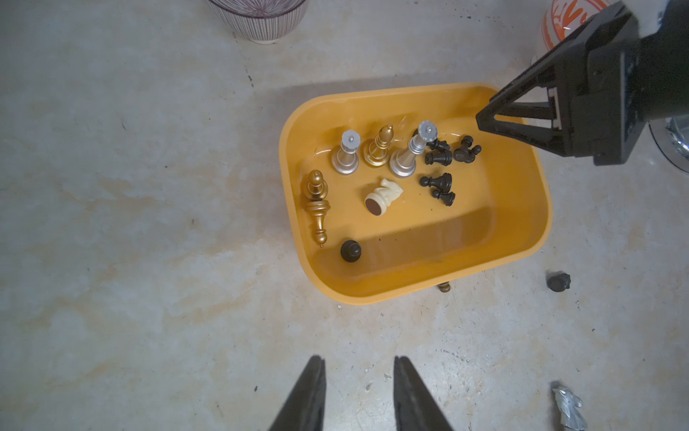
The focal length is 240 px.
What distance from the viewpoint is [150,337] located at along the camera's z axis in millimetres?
204

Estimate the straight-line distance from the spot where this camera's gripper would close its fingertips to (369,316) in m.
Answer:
0.153

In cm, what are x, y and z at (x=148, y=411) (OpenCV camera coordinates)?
(-16.6, 14.2, 19.6)

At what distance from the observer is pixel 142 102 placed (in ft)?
0.762

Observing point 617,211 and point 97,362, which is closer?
point 97,362

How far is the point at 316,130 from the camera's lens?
22.6 centimetres

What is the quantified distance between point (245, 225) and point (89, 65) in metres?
0.204

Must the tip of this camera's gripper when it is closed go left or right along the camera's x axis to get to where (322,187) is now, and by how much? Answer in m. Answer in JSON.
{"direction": "left", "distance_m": 0.028}

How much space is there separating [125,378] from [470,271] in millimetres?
296

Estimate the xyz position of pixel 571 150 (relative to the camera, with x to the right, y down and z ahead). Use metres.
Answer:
(0.143, -0.046, 0.156)

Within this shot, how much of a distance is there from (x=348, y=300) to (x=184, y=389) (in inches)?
6.36

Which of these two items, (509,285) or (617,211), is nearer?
(509,285)

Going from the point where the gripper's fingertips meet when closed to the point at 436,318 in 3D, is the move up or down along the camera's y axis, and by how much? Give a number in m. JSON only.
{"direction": "down", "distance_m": 0.042}

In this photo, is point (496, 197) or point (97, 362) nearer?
point (97, 362)

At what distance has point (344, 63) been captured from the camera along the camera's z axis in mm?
283

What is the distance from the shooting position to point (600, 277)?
0.310 meters

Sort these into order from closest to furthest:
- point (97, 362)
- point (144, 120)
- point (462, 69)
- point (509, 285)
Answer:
point (97, 362)
point (144, 120)
point (509, 285)
point (462, 69)

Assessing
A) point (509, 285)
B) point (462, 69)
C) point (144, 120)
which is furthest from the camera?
point (462, 69)

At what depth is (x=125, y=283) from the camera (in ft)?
0.679

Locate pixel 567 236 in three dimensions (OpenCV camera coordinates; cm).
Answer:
(27.7, 1.4, 30.9)

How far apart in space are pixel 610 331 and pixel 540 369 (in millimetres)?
118

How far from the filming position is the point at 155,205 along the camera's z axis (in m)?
0.221

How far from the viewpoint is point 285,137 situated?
7.42 inches

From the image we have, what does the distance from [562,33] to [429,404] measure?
1.543ft

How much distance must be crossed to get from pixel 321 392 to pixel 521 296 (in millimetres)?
289

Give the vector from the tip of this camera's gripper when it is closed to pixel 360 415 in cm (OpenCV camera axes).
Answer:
(0.8, 11.6, 13.1)

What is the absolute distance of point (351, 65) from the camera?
285mm
